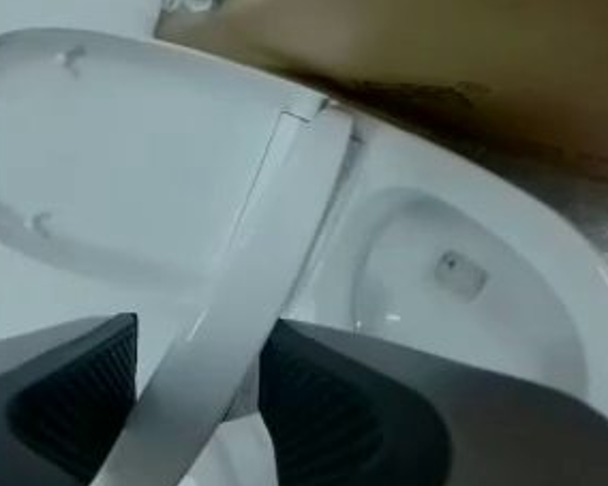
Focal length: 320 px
Find the distance between the seat at (369,264) and the camera. Give it in millimetres. Number only. 577
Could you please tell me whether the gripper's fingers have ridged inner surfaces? Yes, they do.
How far into the scene is the spot at pixel (35,292), counting from the camera (millimetres)? Number only. 644
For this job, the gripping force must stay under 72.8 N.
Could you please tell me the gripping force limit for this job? 72.8 N
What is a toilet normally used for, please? Disposing of human waste
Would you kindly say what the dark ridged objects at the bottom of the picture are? Gripper fingers
Need to know the nearer one: the spot at pixel (13,159) or the spot at pixel (108,243). spot at pixel (13,159)
I'd like the distance from the camera to the lid at (103,144). Give it in millimetres. Number only. 371
